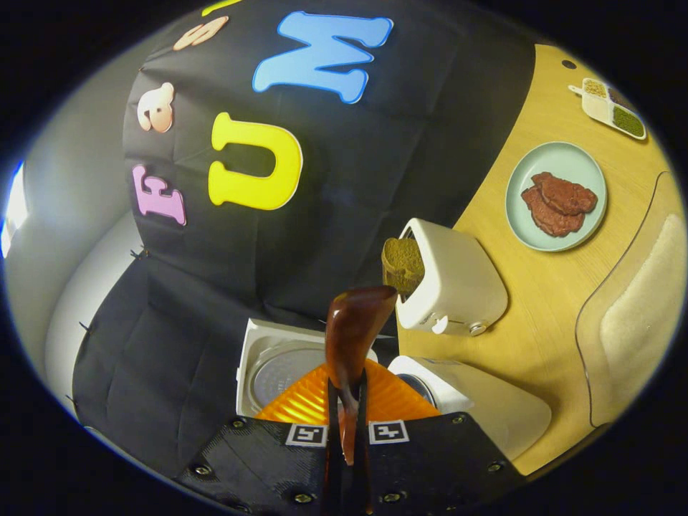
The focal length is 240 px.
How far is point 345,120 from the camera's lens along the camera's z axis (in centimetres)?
44.2

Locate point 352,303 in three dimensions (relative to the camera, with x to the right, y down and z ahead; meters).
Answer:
(0.003, 0.019, 0.084)

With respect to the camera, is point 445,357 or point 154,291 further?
point 154,291

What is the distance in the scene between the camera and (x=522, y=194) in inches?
12.22

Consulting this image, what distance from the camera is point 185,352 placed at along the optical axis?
790mm

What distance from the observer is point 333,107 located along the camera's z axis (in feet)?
1.375

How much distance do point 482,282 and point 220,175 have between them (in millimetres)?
720

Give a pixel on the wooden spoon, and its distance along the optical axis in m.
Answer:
[353,337], 0.090 m

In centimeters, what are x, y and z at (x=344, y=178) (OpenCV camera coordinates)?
(0.1, -22.9, 55.1)

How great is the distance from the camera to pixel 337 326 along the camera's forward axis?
8.8 cm

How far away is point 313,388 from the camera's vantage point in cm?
9.7

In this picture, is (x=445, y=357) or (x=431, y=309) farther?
(x=445, y=357)

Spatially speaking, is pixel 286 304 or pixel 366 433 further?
pixel 286 304

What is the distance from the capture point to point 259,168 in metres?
0.557

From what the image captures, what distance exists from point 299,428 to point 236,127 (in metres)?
0.676

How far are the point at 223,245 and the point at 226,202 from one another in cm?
20.8

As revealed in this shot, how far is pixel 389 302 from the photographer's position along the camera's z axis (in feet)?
0.289

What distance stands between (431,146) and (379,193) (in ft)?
0.637
